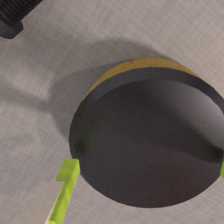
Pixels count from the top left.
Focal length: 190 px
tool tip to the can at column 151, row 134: 0.015 meters
